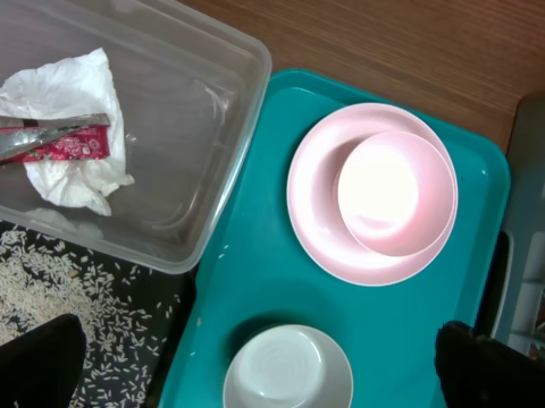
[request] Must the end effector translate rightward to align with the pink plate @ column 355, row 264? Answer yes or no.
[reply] Yes.
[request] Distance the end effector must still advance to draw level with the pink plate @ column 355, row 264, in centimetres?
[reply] 24.5 centimetres.
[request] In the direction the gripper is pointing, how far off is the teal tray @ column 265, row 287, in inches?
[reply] 9.1 inches.
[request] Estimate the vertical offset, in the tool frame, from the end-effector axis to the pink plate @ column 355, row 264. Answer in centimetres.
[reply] Down by 15.1 centimetres.
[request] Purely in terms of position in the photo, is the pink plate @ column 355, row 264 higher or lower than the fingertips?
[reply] Higher.
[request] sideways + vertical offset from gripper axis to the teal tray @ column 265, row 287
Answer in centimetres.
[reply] Right by 0.3 centimetres, then down by 16.9 centimetres.
